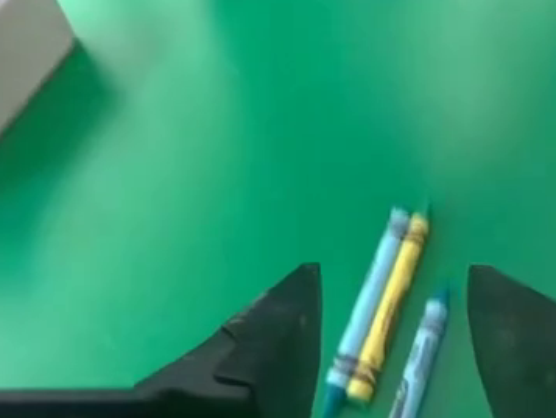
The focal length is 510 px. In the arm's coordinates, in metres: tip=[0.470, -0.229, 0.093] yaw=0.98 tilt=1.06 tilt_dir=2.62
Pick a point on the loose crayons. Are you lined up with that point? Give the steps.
Loose crayons: at (385, 322)
Going straight down, the gripper lands at: (409, 411)
Gap right in the picture: about -0.006 m
Gap up in the picture: about 0.031 m
Picture right, in the arm's axes = (cos(yaw), sin(yaw)) = (cos(0.98), sin(0.98)) = (0.557, 0.830)
Picture up, in the arm's axes = (-sin(yaw), cos(yaw)) = (-0.830, 0.557)
Move = gap right * picture right + gap up * picture up = -0.006 * (0.557, 0.830) + 0.031 * (-0.830, 0.557) = (-0.029, 0.012) m
Target = tip + move = (0.470, -0.229) + (-0.029, 0.012) = (0.441, -0.217) m
Distance to move = sqrt((-0.029)^2 + 0.012^2) = 0.031 m
Lined up (within 0.02 m)? 0.031 >= 0.02, so no
